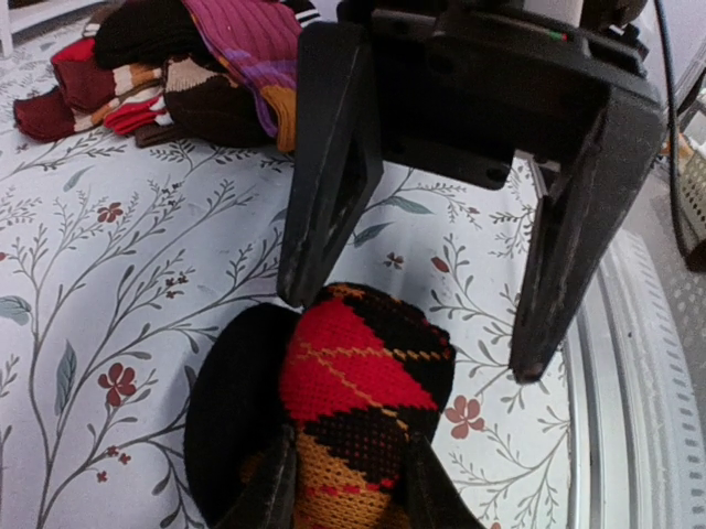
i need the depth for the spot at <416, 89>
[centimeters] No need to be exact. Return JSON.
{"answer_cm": 12}
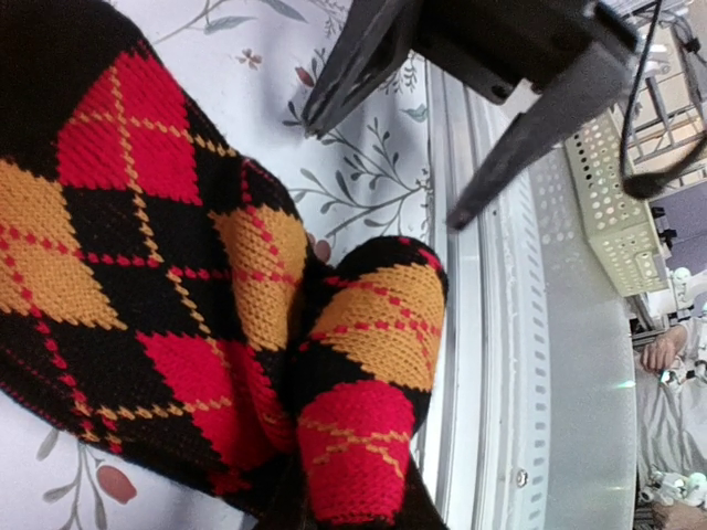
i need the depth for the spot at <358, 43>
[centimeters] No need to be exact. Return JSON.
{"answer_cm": 10}
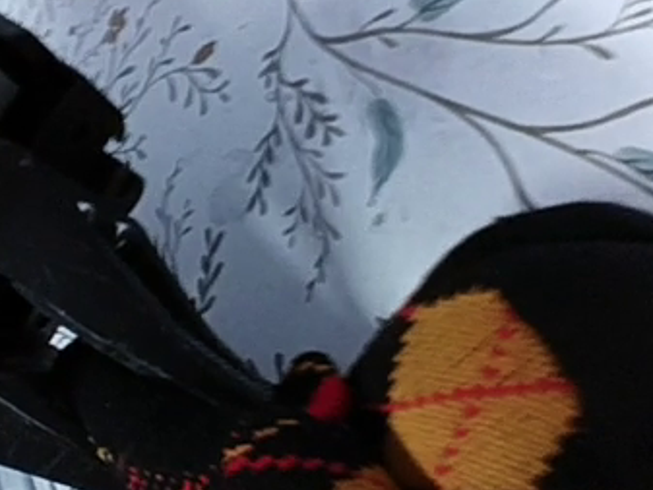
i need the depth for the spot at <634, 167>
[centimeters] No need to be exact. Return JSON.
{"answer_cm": 11}
